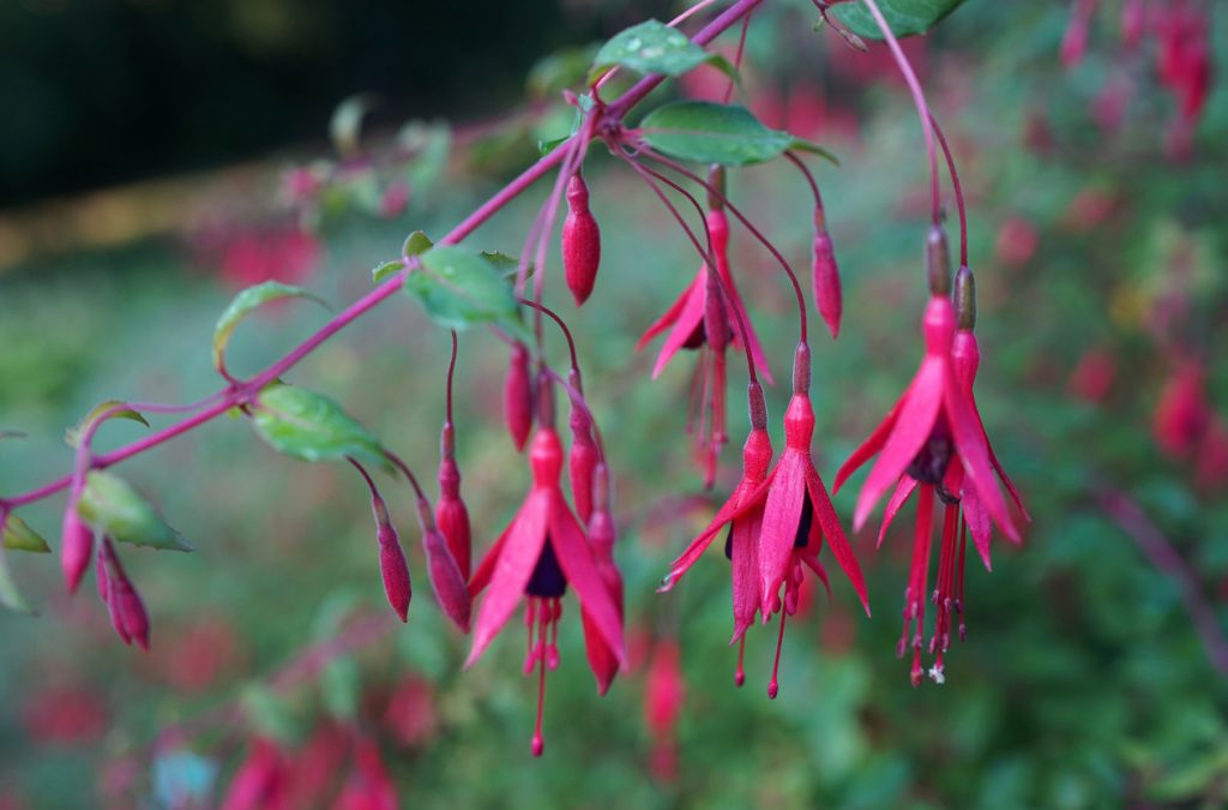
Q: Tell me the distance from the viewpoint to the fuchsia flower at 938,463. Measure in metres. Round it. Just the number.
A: 0.20
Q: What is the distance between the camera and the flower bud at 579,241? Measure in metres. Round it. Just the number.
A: 0.21
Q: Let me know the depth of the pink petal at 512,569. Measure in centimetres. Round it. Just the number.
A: 19
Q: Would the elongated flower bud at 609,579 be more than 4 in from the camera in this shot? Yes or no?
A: Yes.
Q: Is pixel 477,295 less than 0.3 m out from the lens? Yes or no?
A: Yes.
